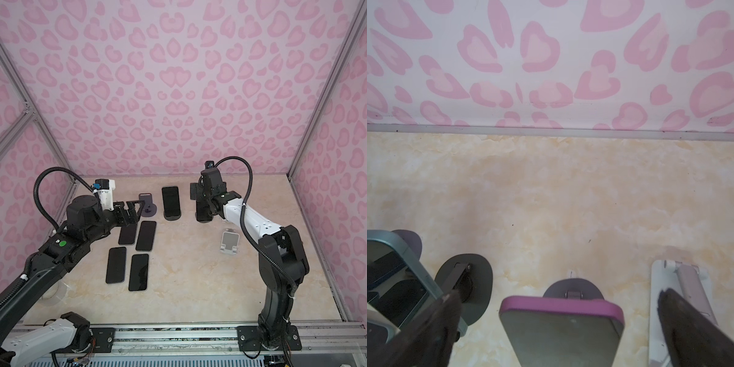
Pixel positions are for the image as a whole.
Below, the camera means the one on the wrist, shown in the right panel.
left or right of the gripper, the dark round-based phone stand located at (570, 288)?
right

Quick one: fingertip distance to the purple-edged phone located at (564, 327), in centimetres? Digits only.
3

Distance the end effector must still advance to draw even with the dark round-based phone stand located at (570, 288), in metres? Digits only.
0.11

